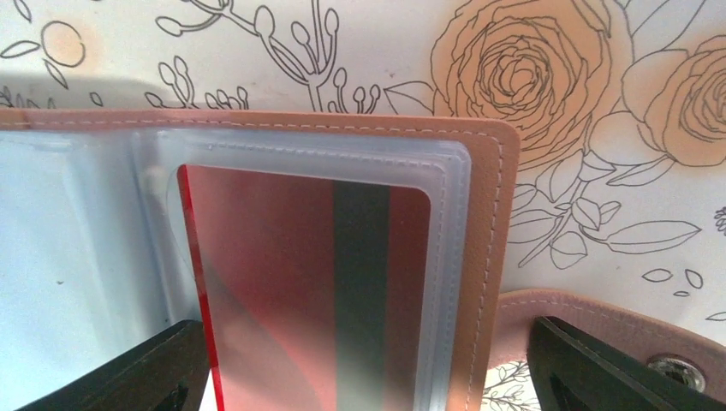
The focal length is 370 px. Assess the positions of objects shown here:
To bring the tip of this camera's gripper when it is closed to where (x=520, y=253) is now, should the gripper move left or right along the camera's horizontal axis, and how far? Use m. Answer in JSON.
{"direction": "right", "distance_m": 0.036}

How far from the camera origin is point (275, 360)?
0.09 metres

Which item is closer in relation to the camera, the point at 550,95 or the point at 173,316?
the point at 550,95

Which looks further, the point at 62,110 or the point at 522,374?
the point at 522,374

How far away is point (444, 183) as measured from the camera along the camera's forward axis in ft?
0.24

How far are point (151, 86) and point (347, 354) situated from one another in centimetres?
7.6

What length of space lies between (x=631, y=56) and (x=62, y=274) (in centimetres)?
14.1

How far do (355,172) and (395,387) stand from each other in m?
0.06

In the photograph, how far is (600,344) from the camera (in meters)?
0.07

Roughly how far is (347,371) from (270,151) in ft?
0.19

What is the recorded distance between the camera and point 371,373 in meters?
0.09

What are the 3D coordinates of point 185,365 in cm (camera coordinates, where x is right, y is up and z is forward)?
(-4.2, -3.6, 8.5)

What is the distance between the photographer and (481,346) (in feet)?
0.29

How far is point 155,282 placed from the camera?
0.307ft

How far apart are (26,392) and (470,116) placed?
0.15m

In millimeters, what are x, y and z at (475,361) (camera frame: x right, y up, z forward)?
(27, -37, 89)

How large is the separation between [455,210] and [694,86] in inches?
2.15

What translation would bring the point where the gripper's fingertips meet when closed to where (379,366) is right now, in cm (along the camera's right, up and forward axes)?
(0.2, -0.5, -0.5)

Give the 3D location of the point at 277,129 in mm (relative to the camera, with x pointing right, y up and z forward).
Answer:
(-18, 17, 77)

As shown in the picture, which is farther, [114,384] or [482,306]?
[482,306]

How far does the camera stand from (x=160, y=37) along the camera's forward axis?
0.248ft

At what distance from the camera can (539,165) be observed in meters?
0.08

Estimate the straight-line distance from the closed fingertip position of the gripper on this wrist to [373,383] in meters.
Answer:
0.01

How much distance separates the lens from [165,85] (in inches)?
3.10
